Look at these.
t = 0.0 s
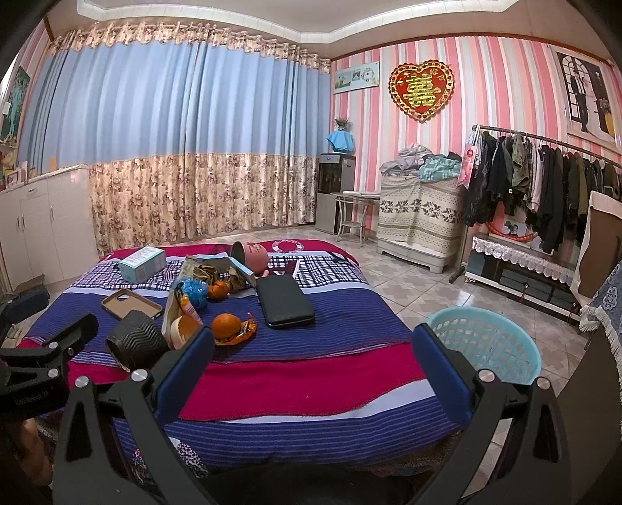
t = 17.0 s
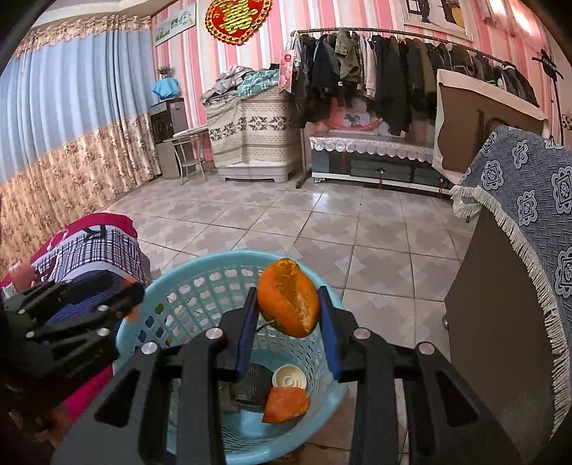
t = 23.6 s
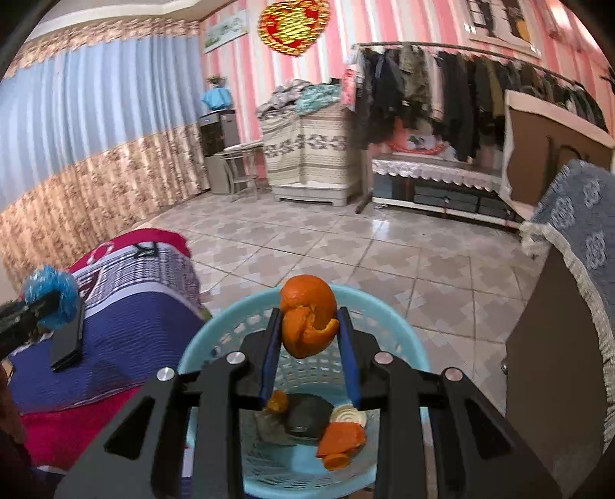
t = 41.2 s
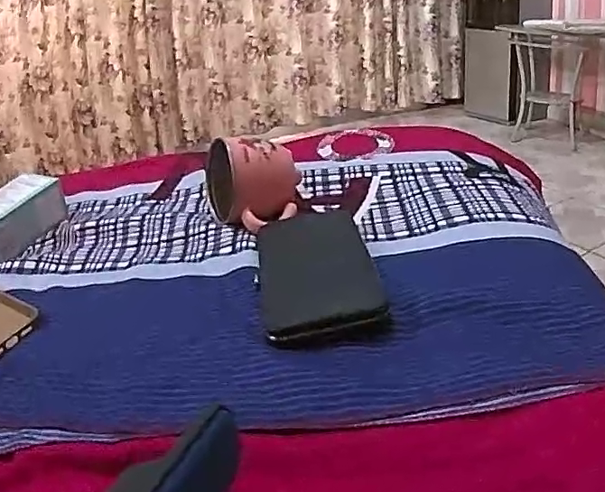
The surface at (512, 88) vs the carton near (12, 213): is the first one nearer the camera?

no

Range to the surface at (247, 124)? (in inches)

I'd estimate 109.1 inches.

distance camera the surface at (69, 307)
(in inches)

Estimated at 16.4 inches.

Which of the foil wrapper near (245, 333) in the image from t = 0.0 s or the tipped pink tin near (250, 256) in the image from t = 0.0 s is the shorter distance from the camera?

Pretty sure it's the foil wrapper.

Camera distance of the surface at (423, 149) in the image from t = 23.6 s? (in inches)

66.9 inches, roughly.

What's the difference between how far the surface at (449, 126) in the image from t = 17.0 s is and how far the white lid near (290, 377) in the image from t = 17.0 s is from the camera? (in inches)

25.7 inches behind.

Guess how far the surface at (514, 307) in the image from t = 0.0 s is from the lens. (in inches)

Estimated at 51.8 inches.

